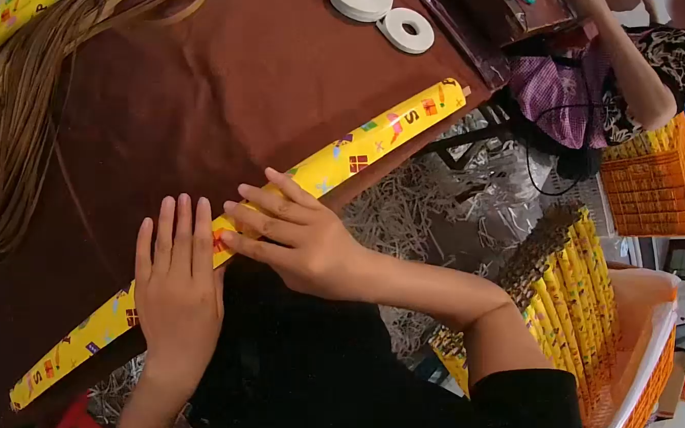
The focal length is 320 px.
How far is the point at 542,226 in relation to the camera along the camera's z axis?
0.825 m

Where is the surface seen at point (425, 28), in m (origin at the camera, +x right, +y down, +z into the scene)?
(0.112, -0.251, 0.360)

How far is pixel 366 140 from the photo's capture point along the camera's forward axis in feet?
1.008

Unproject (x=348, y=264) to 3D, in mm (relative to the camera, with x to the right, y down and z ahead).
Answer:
(5, 42, 264)

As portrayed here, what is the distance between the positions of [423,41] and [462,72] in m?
0.069

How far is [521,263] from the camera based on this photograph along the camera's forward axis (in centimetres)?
75.4

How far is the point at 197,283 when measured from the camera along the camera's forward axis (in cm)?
23.6

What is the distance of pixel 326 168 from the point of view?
295 millimetres

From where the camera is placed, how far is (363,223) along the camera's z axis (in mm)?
1117

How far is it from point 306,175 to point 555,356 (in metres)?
0.787

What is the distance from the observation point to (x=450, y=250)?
1222 millimetres

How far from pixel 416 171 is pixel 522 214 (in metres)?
0.677

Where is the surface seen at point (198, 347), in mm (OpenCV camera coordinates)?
(-123, 113, 230)

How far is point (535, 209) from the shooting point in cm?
142.5

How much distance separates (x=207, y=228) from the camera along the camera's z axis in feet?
0.830
